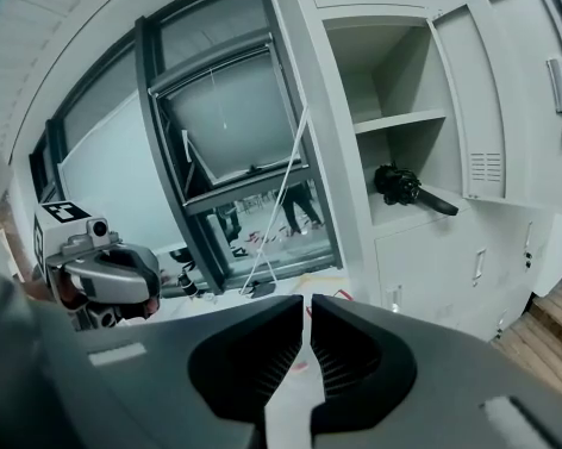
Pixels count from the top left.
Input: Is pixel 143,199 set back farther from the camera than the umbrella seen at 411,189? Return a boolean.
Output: True
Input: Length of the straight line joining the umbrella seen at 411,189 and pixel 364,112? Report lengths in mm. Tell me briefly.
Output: It comes to 454 millimetres.
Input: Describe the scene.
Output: A dark gripper points toward a white surface beside tall, dark-framed windows with blinds. On the right is a white locker cabinet with an open door and a black folded item that looks like an umbrella inside. Another gripper device with a black-and-white square marker is on the left.
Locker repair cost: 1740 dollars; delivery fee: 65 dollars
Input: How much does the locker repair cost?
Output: The locker repair costs 1740 dollars.
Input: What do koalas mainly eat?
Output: Eucalyptus leaves
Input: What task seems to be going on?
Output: It seems to involve putting a black folded item, likely an umbrella, into an open locker or taking it out.
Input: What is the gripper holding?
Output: It doesn't clearly seem to be holding anything.
